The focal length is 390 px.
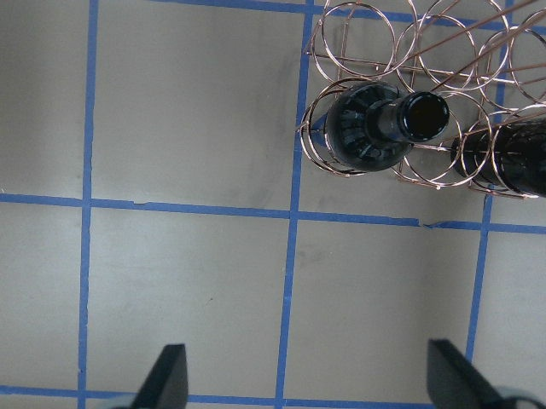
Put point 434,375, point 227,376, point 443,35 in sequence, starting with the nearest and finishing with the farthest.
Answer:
point 434,375, point 443,35, point 227,376

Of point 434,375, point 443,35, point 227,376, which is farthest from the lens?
point 227,376

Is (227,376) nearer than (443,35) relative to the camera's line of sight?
No

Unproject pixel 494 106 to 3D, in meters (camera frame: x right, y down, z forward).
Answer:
(0.259, -0.114, 0.471)

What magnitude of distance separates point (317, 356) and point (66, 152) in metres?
0.39

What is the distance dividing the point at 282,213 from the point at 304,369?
7.84 inches

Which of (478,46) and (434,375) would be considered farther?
(478,46)

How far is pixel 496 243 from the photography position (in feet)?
1.60

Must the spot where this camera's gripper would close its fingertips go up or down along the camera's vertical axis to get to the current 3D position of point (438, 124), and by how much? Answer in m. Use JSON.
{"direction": "up", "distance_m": 0.102}

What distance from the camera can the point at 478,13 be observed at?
0.46 m

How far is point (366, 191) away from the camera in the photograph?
18.69 inches

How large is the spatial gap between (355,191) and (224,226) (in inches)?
6.38

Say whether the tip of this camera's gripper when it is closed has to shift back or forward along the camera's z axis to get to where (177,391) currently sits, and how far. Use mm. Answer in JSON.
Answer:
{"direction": "back", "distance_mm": 29}

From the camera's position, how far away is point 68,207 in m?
0.46

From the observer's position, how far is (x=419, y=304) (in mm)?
492

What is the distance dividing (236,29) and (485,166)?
30.7 cm

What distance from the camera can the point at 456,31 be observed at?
46.1 centimetres

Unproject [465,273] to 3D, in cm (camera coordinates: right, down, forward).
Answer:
(23.3, 9.0, 49.0)

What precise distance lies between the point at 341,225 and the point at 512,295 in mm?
237

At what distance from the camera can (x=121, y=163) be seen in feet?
1.51

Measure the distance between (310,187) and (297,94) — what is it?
0.11 m

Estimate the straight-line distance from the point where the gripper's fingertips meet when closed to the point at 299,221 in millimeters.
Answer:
318

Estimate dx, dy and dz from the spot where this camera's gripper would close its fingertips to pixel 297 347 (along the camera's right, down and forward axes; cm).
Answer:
(1.3, 12.1, 33.1)

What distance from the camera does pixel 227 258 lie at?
47.6cm

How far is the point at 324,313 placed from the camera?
488 mm

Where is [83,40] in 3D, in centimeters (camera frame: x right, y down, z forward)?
(-22.0, -18.3, 44.4)

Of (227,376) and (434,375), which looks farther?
(227,376)
